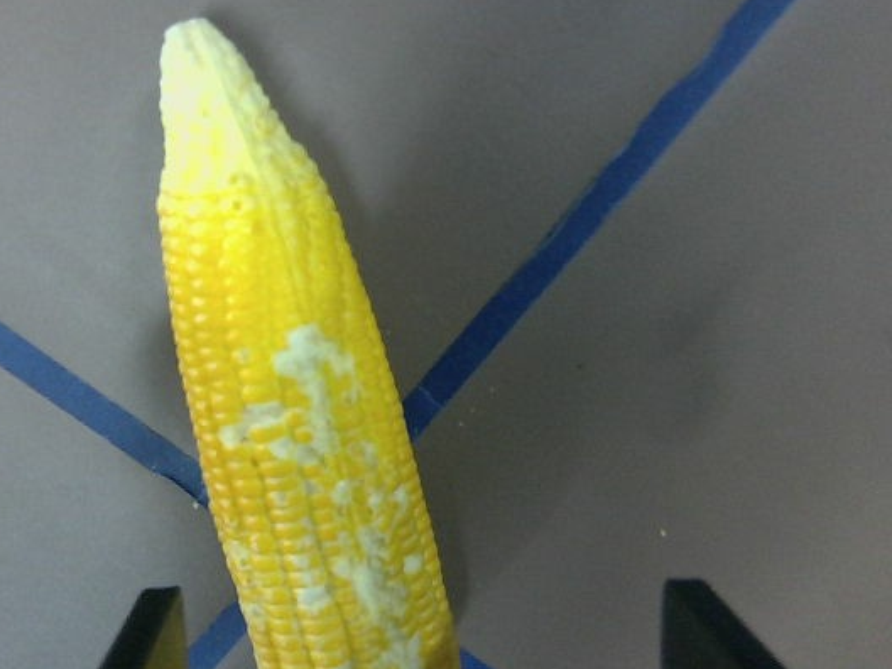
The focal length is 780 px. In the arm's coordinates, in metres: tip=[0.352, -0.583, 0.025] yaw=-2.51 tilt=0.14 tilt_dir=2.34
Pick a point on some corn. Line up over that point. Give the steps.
Corn: at (303, 453)
Going straight down, the gripper lands at: (413, 579)
Offset right in the image ≈ -0.022 m
Offset up in the image ≈ 0.032 m
Image right, in the arm's axes = (cos(yaw), sin(yaw)) = (cos(-2.51), sin(-2.51)) = (-0.807, -0.590)
Image up, in the arm's axes = (-sin(yaw), cos(yaw)) = (0.590, -0.807)
Move = offset right · image right + offset up · image up = -0.022 · (-0.807, -0.590) + 0.032 · (0.590, -0.807) = (0.037, -0.013) m
Target = tip + move = (0.352, -0.583) + (0.037, -0.013) = (0.389, -0.596) m
Length of the move = √(0.037² + (-0.013)²) = 0.039 m
Lined up before the move (within 0.02 m)? 0.039 ≥ 0.02, so no
